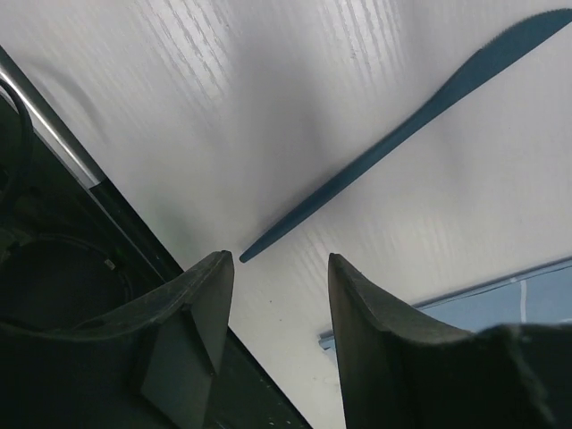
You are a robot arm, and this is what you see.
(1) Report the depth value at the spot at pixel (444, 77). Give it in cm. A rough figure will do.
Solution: 15 cm.
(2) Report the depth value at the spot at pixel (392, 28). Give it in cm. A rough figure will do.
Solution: 14 cm.
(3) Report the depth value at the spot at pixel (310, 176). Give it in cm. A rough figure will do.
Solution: 18 cm.
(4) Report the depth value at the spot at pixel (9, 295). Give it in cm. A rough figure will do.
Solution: 15 cm.
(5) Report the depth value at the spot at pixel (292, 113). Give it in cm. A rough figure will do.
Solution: 16 cm.
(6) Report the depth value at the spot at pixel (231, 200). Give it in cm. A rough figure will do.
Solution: 19 cm.
